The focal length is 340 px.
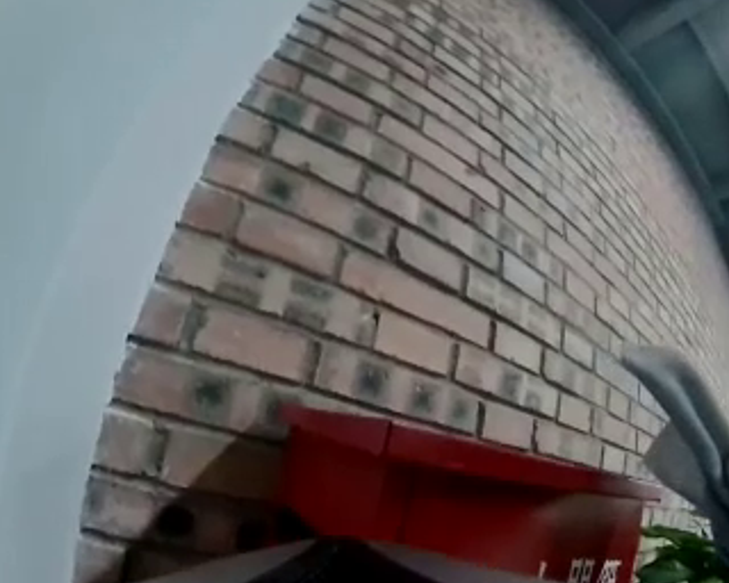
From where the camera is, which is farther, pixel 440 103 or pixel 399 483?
pixel 440 103

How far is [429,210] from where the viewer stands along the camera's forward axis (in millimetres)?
486

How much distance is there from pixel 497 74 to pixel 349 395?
31.82 inches

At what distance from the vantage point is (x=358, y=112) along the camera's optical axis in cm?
48.4

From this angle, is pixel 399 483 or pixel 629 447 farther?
pixel 629 447

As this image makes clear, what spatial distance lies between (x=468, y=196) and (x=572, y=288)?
288 mm

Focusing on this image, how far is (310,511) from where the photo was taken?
0.189m

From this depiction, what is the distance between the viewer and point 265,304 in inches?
13.27

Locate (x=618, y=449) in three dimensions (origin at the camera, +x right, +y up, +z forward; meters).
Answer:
(0.549, -0.306, 0.592)

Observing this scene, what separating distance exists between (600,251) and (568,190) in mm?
158

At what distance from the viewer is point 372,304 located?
399mm

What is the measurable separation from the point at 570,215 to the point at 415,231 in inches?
17.97

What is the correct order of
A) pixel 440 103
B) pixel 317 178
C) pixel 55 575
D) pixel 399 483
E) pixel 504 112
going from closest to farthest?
pixel 399 483, pixel 55 575, pixel 317 178, pixel 440 103, pixel 504 112

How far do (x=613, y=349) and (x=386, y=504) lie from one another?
0.751 metres

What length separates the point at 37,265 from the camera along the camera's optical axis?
0.236 m

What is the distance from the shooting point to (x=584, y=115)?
0.984 m

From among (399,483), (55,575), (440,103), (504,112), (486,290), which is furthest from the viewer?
(504,112)

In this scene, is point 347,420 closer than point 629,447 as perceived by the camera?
Yes

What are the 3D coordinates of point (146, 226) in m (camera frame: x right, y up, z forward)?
(-0.204, 0.070, 0.298)

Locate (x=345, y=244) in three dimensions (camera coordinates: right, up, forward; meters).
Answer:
(-0.022, 0.055, 0.405)

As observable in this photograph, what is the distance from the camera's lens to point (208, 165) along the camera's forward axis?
1.166ft

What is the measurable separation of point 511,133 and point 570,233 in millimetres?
235

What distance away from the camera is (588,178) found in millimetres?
828
